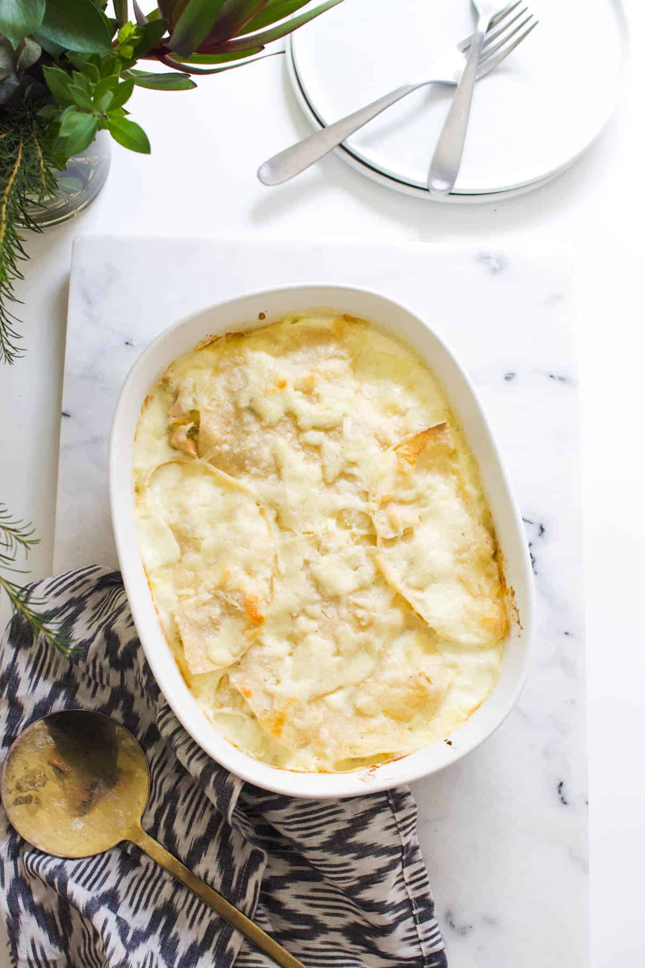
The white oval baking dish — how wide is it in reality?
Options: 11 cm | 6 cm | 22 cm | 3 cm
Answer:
22 cm
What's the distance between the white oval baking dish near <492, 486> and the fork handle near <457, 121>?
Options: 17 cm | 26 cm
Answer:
26 cm
